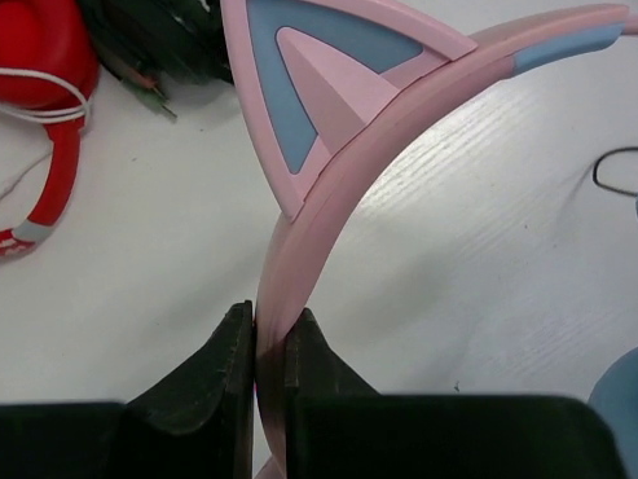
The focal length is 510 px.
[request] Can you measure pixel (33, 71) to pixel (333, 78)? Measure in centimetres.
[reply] ~25.0 centimetres
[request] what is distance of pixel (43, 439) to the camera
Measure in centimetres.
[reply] Somewhere near 3.1 centimetres.
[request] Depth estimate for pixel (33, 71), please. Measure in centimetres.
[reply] Its depth is about 28.2 centimetres.
